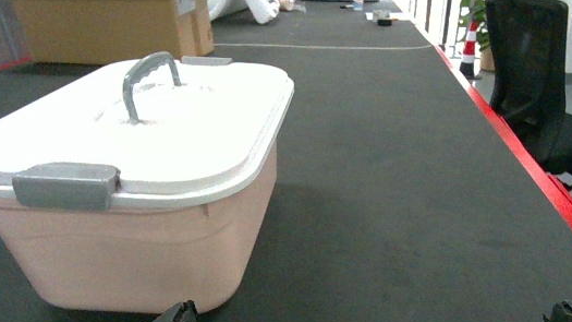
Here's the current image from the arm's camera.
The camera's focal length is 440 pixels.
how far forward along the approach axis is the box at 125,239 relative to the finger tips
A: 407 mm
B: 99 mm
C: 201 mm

C

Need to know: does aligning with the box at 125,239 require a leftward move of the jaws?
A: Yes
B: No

A

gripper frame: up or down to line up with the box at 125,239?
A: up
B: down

B

